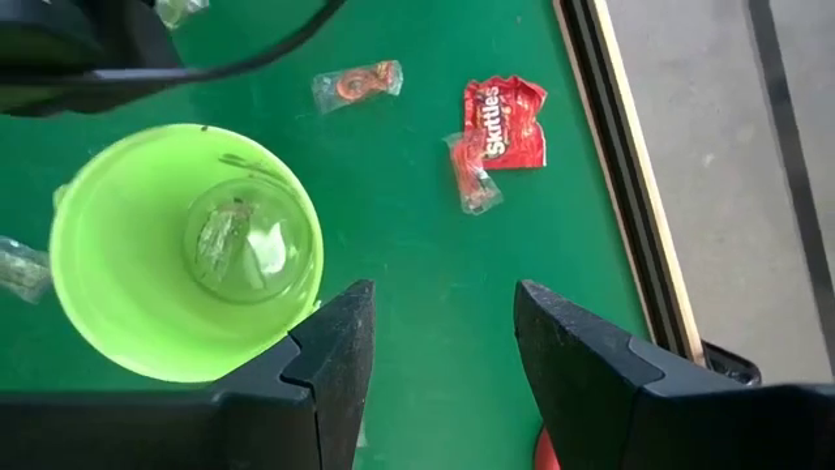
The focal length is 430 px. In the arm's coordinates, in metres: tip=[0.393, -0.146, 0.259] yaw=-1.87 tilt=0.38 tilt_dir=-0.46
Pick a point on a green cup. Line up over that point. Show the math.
Green cup: pixel (166, 328)
Going straight down, the gripper lands at: (407, 260)
Offset right in the image ≈ -0.167 m
Offset up in the image ≈ -0.044 m
Image right, in the arm's axes = (cos(yaw), sin(yaw)) = (cos(-1.87), sin(-1.87)) = (-0.295, -0.956)
Image up, in the arm's axes = (-sin(yaw), cos(yaw)) = (0.956, -0.295)
Move = offset right · image right + offset up · image up = -0.167 · (-0.295, -0.956) + (-0.044) · (0.956, -0.295) = (0.007, 0.173) m
New position = tip + move = (0.393, -0.146) + (0.007, 0.173) = (0.400, 0.027) m
Length of the move = √(0.007² + 0.173²) = 0.173 m
Lined up to begin with (within 0.02 m)? 0.173 ≥ 0.02, so no
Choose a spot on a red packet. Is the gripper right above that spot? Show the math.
Red packet: pixel (502, 102)
Going straight down, the gripper lands at: (407, 260)
Offset right in the image ≈ 0.079 m
Offset up in the image ≈ 0.134 m
Image right, in the arm's axes = (cos(yaw), sin(yaw)) = (cos(-1.87), sin(-1.87)) = (-0.295, -0.956)
Image up, in the arm's axes = (-sin(yaw), cos(yaw)) = (0.956, -0.295)
Move = offset right · image right + offset up · image up = 0.079 · (-0.295, -0.956) + 0.134 · (0.956, -0.295) = (0.105, -0.115) m
New position = tip + move = (0.393, -0.146) + (0.105, -0.115) = (0.498, -0.261) m
Length of the move = √(0.105² + (-0.115)²) = 0.156 m
Lined up (within 0.02 m)? 0.156 ≥ 0.02, so no
